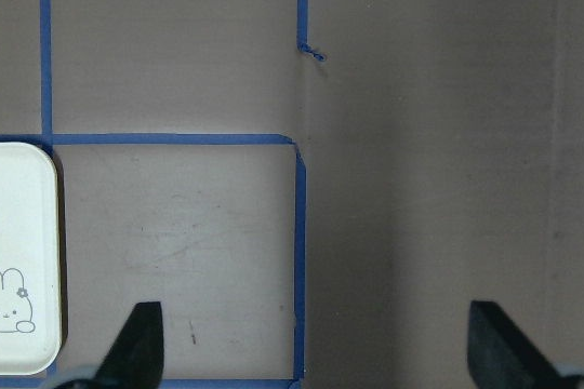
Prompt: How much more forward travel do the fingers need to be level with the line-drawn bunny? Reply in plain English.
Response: Around 305 millimeters to go.

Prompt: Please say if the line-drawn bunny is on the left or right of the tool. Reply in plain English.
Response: Looks like left.

